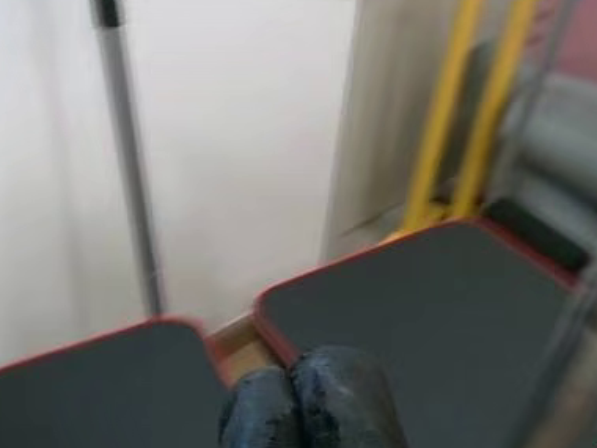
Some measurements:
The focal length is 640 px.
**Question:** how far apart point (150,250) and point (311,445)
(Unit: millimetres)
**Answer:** About 683 mm.

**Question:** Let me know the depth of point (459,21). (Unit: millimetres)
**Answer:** The camera is 1095 mm from point (459,21).

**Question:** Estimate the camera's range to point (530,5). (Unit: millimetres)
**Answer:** Maybe 1072 mm.

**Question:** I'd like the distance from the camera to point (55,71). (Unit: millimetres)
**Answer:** Close to 659 mm.

